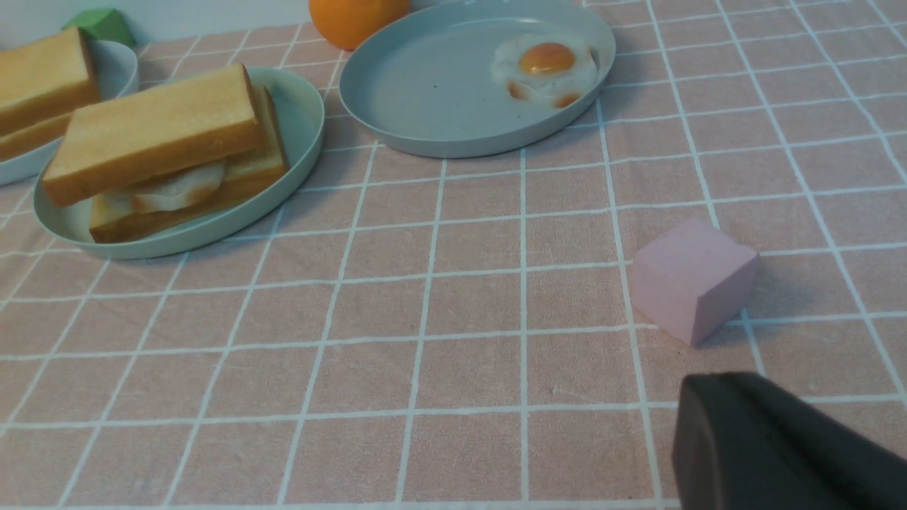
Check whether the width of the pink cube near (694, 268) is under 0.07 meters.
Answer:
yep
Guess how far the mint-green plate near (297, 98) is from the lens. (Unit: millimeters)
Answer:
448
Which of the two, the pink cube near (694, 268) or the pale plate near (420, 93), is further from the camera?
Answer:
pale plate
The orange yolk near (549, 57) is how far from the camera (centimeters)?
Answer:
44
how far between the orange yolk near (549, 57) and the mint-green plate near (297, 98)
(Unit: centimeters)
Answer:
18
